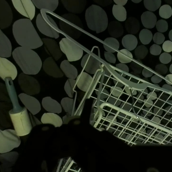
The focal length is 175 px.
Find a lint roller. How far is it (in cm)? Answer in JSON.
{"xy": [20, 121], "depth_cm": 63.9}
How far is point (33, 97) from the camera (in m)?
0.659
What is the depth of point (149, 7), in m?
0.557
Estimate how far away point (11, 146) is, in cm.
69.4
